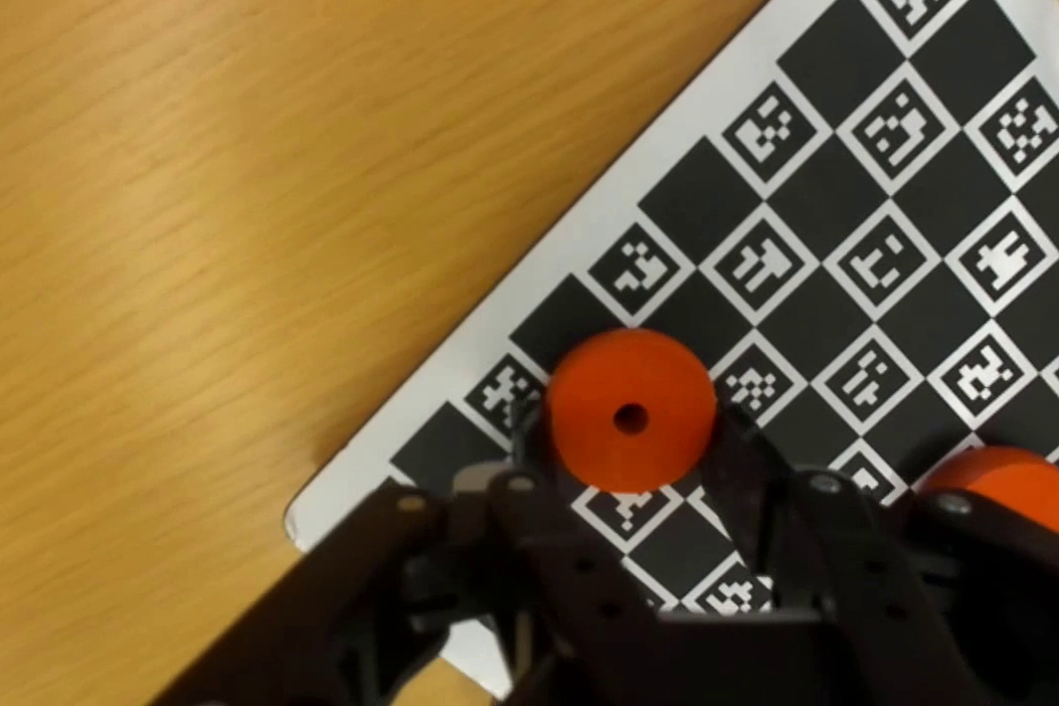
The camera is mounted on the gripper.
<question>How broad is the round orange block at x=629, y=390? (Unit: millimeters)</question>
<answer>37 mm</answer>
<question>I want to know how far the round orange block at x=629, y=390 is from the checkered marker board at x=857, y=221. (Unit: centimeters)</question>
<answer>6.3 cm</answer>
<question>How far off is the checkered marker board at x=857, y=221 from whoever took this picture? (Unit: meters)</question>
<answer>0.163 m</answer>
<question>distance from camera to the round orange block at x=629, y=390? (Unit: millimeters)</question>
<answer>160 mm</answer>
